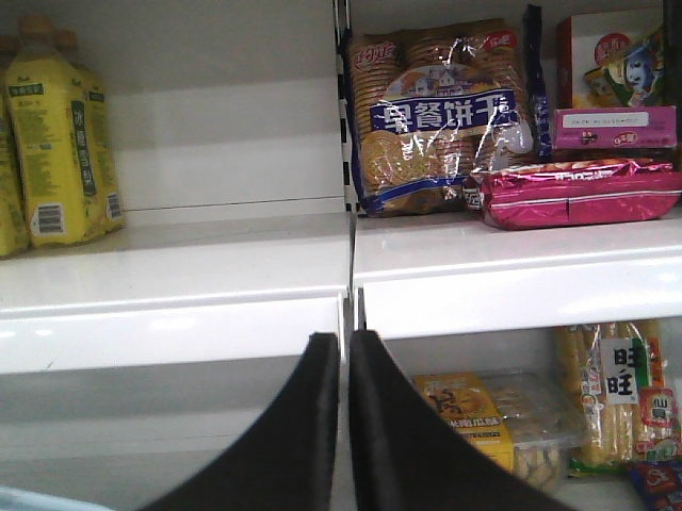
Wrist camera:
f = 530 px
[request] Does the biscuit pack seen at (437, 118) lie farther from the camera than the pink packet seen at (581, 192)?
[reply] Yep.
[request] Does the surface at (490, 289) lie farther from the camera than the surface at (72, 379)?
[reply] Nope.
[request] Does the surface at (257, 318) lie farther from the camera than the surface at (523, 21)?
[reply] Nope.
